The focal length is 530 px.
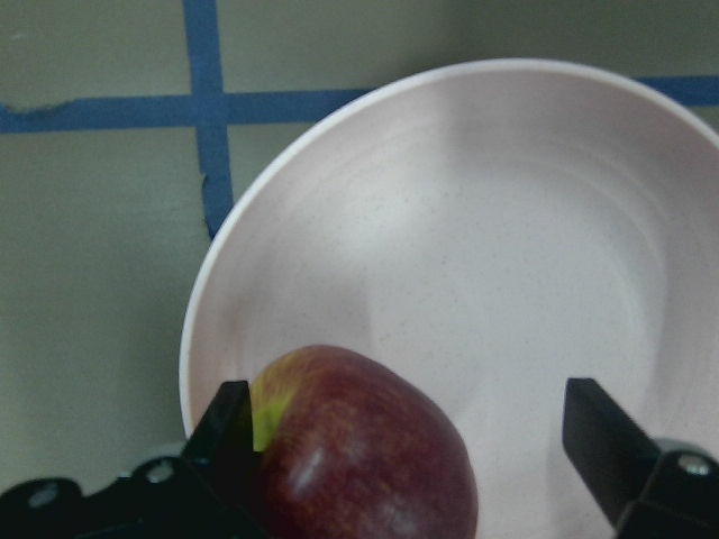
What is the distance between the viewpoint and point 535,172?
17.0cm

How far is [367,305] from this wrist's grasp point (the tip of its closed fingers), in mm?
36

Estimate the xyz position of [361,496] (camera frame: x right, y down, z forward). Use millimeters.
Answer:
(-2, 51, 117)

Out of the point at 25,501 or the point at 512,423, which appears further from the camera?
the point at 512,423

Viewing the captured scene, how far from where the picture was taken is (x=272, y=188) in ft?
0.489

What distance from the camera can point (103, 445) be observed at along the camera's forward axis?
7.66 inches

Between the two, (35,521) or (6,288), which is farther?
(6,288)

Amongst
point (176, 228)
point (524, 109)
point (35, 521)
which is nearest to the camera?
point (35, 521)

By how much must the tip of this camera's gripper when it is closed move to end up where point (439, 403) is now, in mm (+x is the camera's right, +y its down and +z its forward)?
(15, 11, 34)

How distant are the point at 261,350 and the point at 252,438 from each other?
0.039m

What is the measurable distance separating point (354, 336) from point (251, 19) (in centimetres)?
10.8

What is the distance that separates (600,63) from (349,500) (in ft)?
0.501

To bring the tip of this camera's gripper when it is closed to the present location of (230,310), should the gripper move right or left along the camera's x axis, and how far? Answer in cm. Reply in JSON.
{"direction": "left", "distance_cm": 5.4}

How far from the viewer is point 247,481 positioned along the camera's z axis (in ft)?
0.428

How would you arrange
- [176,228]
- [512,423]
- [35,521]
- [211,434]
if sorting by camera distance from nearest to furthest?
1. [35,521]
2. [211,434]
3. [176,228]
4. [512,423]

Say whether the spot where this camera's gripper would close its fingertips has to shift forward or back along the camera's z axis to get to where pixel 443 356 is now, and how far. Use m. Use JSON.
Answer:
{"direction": "forward", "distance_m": 0.029}

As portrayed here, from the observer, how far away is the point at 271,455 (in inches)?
5.04

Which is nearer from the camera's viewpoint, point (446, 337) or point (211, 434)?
point (211, 434)

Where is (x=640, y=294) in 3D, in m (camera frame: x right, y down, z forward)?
(0.096, 0.010, 0.185)

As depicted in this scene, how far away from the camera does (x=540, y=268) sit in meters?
0.182

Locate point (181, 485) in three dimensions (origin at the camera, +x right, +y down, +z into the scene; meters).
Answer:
(-0.034, 0.040, 0.095)

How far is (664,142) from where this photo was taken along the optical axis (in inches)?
6.12

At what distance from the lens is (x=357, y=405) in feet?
0.421

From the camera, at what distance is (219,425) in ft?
0.394

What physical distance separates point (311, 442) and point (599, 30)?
6.02 inches

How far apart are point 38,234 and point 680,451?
0.627 ft
